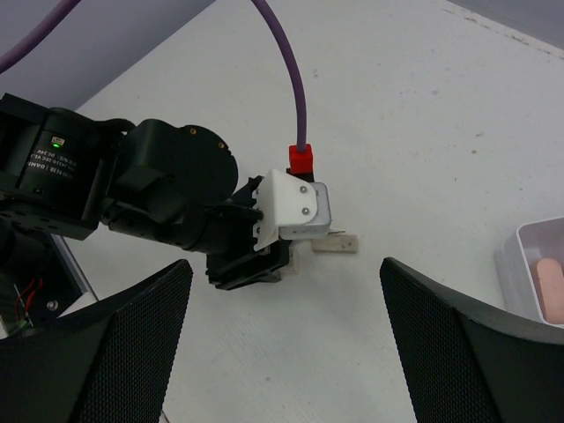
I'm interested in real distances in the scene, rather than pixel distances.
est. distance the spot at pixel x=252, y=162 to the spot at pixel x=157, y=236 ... 24.9 cm
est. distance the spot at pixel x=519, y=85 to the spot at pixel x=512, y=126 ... 6.8 cm
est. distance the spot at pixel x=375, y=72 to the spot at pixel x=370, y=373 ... 41.8 cm
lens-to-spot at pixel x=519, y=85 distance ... 46.3 cm
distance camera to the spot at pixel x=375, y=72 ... 52.3 cm
